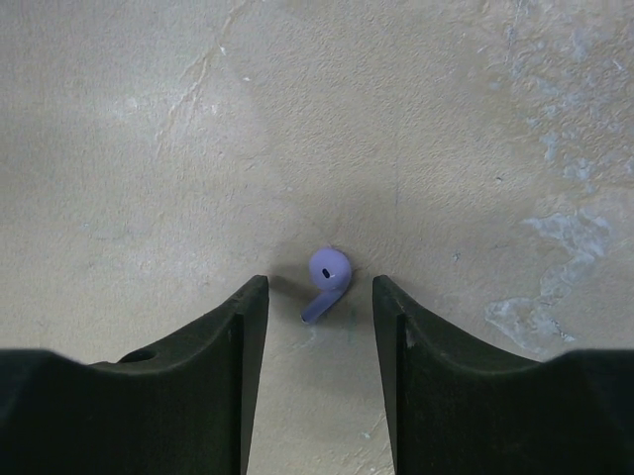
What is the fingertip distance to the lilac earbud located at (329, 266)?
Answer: Looks like 0.3 inches.
